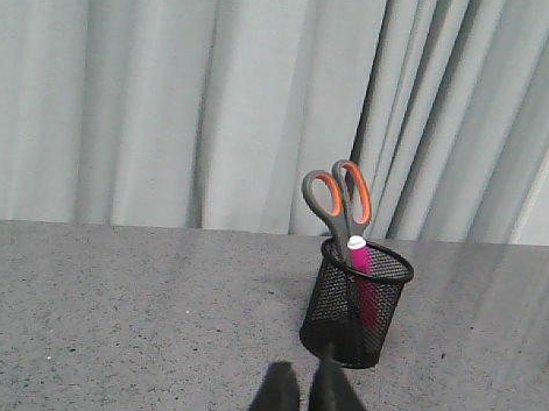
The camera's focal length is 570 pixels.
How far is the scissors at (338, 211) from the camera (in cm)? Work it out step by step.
Real size ≈ 5.0 cm
Endpoints: (322, 220), (368, 197)
Size in the image = sqrt((368 - 322)^2 + (220 - 197)^2) = 51 px
Depth = focal length * real size / size in the image = 570 * 5.0 / 51 = 55.9 cm
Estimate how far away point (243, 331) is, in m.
0.538
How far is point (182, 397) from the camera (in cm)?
43.2
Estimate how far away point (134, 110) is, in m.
0.610
